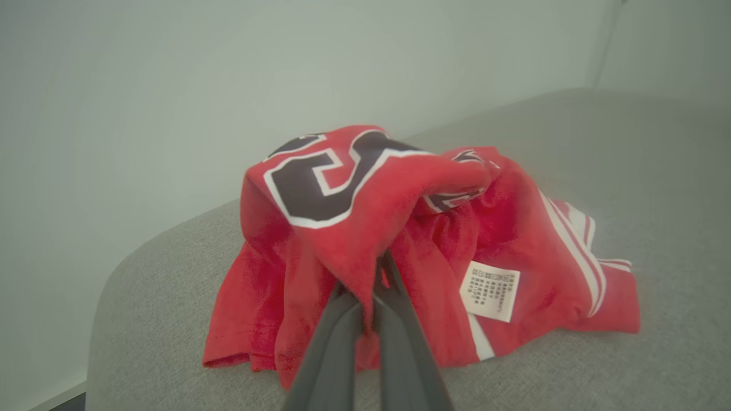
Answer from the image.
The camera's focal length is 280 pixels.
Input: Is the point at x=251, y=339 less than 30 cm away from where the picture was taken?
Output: yes
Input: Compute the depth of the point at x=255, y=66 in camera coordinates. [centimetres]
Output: 39.2
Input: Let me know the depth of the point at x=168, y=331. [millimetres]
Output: 179
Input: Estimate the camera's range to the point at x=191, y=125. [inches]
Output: 15.1
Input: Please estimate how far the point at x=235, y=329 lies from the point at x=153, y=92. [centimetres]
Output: 34.1
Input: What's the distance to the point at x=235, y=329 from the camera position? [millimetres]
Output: 146
